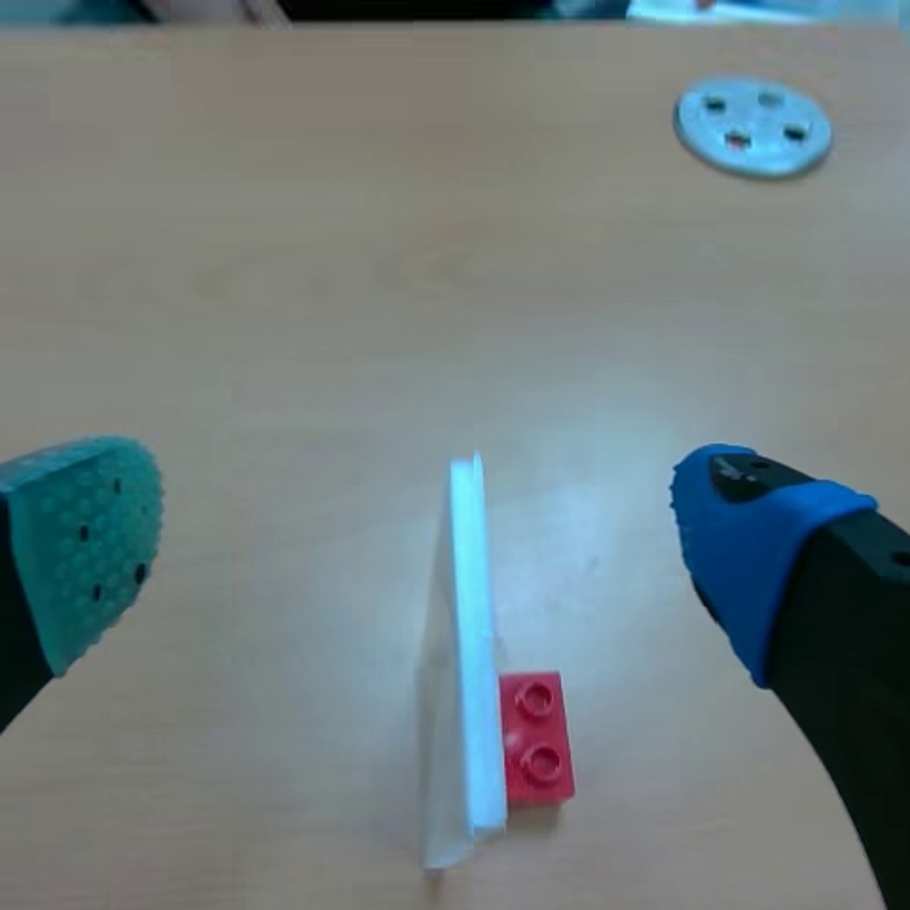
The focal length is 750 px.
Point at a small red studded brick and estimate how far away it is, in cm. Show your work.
Pixel: (533, 736)
Edge pixels: (531, 671), (541, 805)
Apparent size = √((541 - 531)² + (805 - 671)²) = 134 px
Physical size ≈ 3.5 cm
Distance = focal length · physical size / apparent size = 750 · 3.5 / 134 = 19.6 cm
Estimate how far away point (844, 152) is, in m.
0.397
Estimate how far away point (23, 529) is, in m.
0.090
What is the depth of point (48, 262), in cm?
31.0
